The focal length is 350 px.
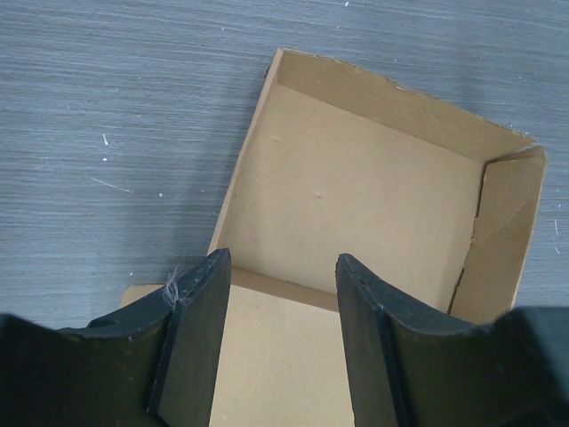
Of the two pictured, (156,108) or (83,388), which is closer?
(83,388)

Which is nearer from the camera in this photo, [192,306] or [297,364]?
[192,306]

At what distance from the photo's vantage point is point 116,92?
30.6cm

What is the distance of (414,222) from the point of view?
0.35m

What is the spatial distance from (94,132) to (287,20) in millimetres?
211

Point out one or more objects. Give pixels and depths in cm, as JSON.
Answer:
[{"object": "tray", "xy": [356, 187], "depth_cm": 34.4}]

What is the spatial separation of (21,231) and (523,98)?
521 millimetres

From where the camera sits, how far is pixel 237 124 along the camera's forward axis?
1.068 ft

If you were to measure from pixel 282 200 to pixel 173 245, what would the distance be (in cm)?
10.6

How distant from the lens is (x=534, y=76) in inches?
15.56

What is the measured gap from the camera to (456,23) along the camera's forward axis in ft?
1.24

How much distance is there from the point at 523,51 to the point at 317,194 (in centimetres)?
29.9

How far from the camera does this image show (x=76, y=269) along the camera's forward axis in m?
0.29

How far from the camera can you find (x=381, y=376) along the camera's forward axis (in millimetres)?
78

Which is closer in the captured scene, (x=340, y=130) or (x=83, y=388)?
(x=83, y=388)

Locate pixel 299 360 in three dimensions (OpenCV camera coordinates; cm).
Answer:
(1.3, 13.6, 32.4)

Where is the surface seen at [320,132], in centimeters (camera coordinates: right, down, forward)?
(3.5, -8.1, 34.0)

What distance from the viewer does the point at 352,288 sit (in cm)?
11.1
